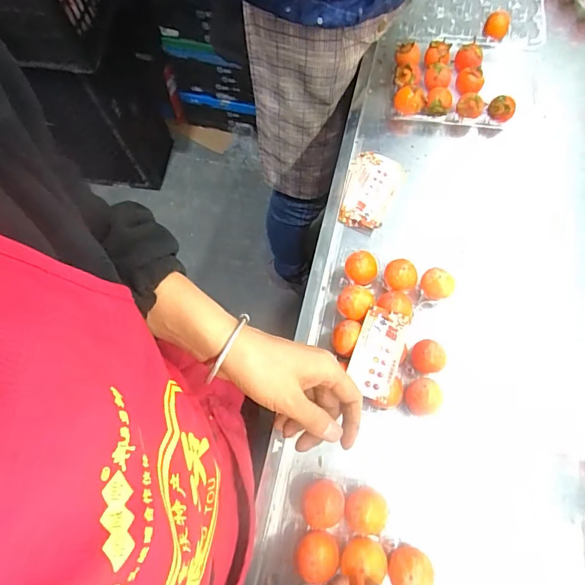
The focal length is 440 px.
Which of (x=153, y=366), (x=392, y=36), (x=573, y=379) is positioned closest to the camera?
(x=153, y=366)

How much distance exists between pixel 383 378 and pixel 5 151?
389mm

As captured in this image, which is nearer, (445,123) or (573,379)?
(573,379)

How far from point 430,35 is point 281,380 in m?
0.648

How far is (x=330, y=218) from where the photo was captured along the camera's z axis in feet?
1.896

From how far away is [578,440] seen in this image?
472 millimetres

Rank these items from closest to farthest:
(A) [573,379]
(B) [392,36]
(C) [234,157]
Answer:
(A) [573,379] < (B) [392,36] < (C) [234,157]

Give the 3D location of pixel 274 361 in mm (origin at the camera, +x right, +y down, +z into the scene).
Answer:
(-14, 54, 349)

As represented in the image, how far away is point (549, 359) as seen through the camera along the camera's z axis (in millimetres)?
542

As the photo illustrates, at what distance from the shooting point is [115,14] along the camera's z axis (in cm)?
123.4

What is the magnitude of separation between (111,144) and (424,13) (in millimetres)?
985

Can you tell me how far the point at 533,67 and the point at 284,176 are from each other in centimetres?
47.7

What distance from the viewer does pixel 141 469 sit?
0.213 m

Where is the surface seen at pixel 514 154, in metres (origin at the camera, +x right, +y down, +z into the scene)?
(0.356, -0.220, 0.671)

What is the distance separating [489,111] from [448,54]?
0.118m

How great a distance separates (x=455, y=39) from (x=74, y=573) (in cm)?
79.1

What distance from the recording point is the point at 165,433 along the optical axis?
0.850 feet

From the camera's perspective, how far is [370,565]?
1.354 ft

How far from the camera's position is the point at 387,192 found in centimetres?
59.8

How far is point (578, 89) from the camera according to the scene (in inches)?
25.27

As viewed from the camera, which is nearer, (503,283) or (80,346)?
(80,346)

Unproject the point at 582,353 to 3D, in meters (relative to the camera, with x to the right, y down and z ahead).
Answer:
(0.353, 0.075, 0.521)

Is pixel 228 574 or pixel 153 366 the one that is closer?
pixel 153 366
